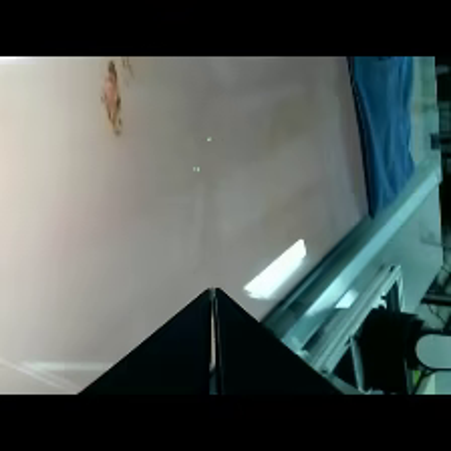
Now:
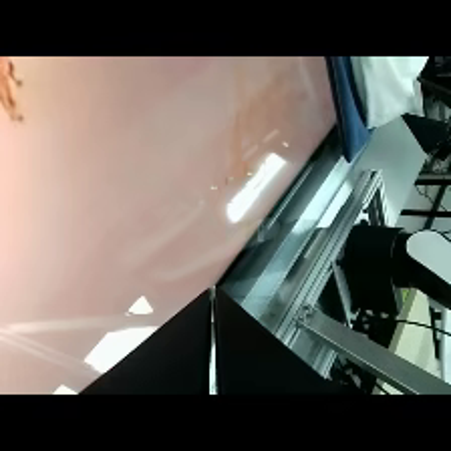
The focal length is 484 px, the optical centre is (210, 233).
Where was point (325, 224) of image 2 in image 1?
[344, 305]
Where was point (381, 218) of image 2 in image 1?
[398, 308]
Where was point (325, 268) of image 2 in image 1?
[343, 342]
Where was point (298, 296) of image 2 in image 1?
[317, 363]
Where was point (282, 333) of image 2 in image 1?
hidden
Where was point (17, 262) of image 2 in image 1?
[109, 265]
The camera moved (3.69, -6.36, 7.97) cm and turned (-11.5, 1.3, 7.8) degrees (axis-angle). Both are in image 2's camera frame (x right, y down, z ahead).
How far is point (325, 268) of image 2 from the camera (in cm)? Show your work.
In image 1: (343, 342)
Lens distortion: small
With the camera's turn undone = (343, 342) rotated by (11.5, -1.3, -7.8) degrees = (335, 225)
Disparity in y = 225 - 268 = -43 px
Pixels from centre = 225 - 233 = -8 px
Depth = (focal length × move down - pixels from centre × move ahead) / disparity = (484 × (-6.36) - (-8) × 7.97) / (-43) = (-3078.24 - (-63.76)) / (-43) = -3014.48 / (-43) = 70.1 cm
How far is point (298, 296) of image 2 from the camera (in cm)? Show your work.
In image 1: (317, 363)
Lens distortion: small
With the camera's turn undone = (317, 363) rotated by (11.5, -1.3, -7.8) degrees = (312, 249)
Disparity in y = 249 - 296 = -47 px
Pixels from centre = 249 - 233 = 16 px
Depth = (focal length × move down - pixels from centre × move ahead) / disparity = (484 × (-6.36) - 16 × 7.97) / (-47) = (-3078.24 - 127.52) / (-47) = -3205.76 / (-47) = 68.2 cm
